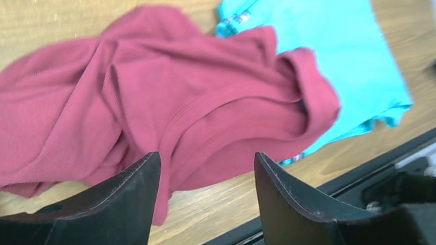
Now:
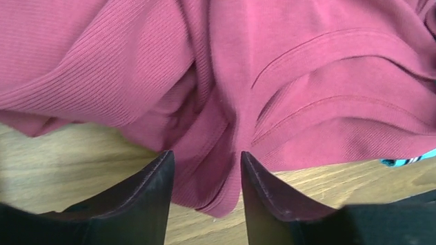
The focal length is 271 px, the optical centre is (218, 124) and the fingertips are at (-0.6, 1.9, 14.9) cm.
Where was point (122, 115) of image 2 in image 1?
[81, 172]
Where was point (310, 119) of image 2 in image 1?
[213, 147]
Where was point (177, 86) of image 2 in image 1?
[116, 147]
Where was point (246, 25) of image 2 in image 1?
[146, 104]
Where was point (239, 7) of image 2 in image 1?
[138, 96]
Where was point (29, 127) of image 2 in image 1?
[26, 191]
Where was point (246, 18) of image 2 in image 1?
[145, 100]
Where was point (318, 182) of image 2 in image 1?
[239, 189]
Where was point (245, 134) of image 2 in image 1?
[164, 168]
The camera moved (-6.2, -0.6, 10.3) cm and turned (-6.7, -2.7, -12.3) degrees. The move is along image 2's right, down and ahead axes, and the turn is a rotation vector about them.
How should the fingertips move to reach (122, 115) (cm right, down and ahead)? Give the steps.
In image 1: (81, 172)
Lens distortion: small, but the shift is too small to rely on once the turn is undone
Estimated depth ≈ 13.2 cm
Right of the camera = (x − centre x) × depth / focal length = (122 − 218) × 13.2 / 271 = -4.7 cm
Down from the camera = (y − centre y) × depth / focal length = (115 − 124) × 13.2 / 271 = -0.4 cm
Offset = (right, down, depth) − fingertips = (-4.7, -0.4, 13.2) − (-0.6, 1.9, 14.9) = (-4.1, -2.3, -1.7) cm
Is that point where the fingertips would close? no
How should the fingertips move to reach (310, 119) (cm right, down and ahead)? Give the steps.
In image 1: (213, 147)
Lens distortion: small
Without the rotation = (213, 147) rotated by (6.7, 2.7, 12.3) degrees = (224, 115)
Shift in x = 224 − 310 = -86 px
Pixels from centre = 224 − 218 = 6 px
Depth = (focal length × move right − pixels from centre × move ahead) / shift = (271 × (-6.2) − 6 × 10.3) / (-86) = (-1680.2 − 61.8) / (-86) = -1742 / (-86) = 20.3 cm
Right of the camera = (x − centre x) × depth / focal length = (310 − 218) × 20.3 / 271 = 6.9 cm
Down from the camera = (y − centre y) × depth / focal length = (119 − 124) × 20.3 / 271 = -0.4 cm
Offset = (right, down, depth) − fingertips = (6.9, -0.4, 20.3) − (-0.6, 1.9, 14.9) = (7.5, -2.3, 5.4) cm
Is that point where the fingertips would close? no
